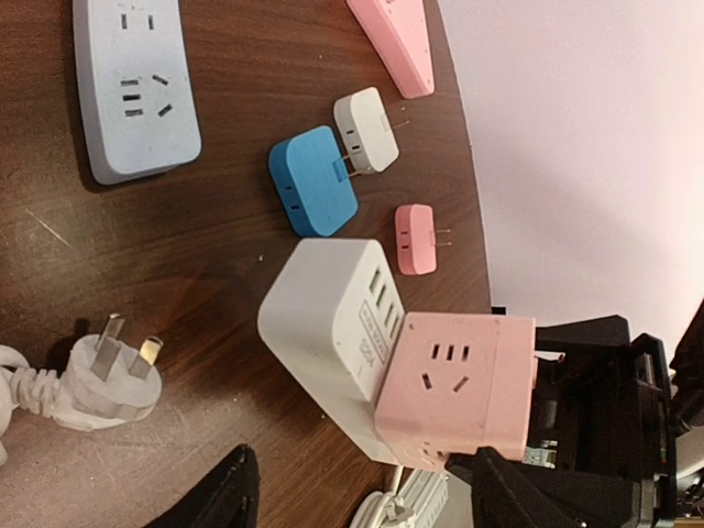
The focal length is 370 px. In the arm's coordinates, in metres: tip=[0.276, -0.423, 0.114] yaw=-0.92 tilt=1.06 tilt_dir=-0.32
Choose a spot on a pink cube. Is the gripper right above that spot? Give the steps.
Pink cube: at (458, 385)
Spot straight below the gripper: (175, 396)
Gap right in the image ≈ 0.052 m
Gap up in the image ≈ 0.014 m
Image right, in the arm's axes = (cos(yaw), sin(yaw)) = (cos(-0.92), sin(-0.92)) = (0.606, -0.796)
Image up, in the arm's axes = (-sin(yaw), cos(yaw)) = (0.796, 0.606)
Move = gap right * image right + gap up * image up = 0.052 * (0.606, -0.796) + 0.014 * (0.796, 0.606) = (0.043, -0.033) m
Goal = tip + move = (0.276, -0.423) + (0.043, -0.033) = (0.319, -0.456) m
Length of the move = sqrt(0.043^2 + (-0.033)^2) = 0.054 m
Lined up (within 0.02 m)? 0.054 >= 0.02, so no
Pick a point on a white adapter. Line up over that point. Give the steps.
White adapter: at (138, 107)
Spot straight below the gripper: (175, 396)
Gap right in the image ≈ -0.040 m
Gap up in the image ≈ 0.118 m
Image right, in the arm's axes = (cos(yaw), sin(yaw)) = (cos(-0.92), sin(-0.92)) = (0.606, -0.796)
Image up, in the arm's axes = (-sin(yaw), cos(yaw)) = (0.796, 0.606)
Move = gap right * image right + gap up * image up = -0.040 * (0.606, -0.796) + 0.118 * (0.796, 0.606) = (0.070, 0.103) m
Goal = tip + move = (0.276, -0.423) + (0.070, 0.103) = (0.346, -0.320) m
Length of the move = sqrt(0.070^2 + 0.103^2) = 0.125 m
Lined up already (within 0.02 m)? 0.125 >= 0.02, so no
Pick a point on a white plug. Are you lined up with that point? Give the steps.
White plug: at (365, 129)
Spot straight below the gripper: (175, 396)
Gap right in the image ≈ 0.131 m
Gap up in the image ≈ 0.177 m
Image right, in the arm's axes = (cos(yaw), sin(yaw)) = (cos(-0.92), sin(-0.92)) = (0.606, -0.796)
Image up, in the arm's axes = (-sin(yaw), cos(yaw)) = (0.796, 0.606)
Move = gap right * image right + gap up * image up = 0.131 * (0.606, -0.796) + 0.177 * (0.796, 0.606) = (0.220, 0.003) m
Goal = tip + move = (0.276, -0.423) + (0.220, 0.003) = (0.496, -0.420) m
Length of the move = sqrt(0.220^2 + 0.003^2) = 0.220 m
Lined up (within 0.02 m)? 0.220 >= 0.02, so no
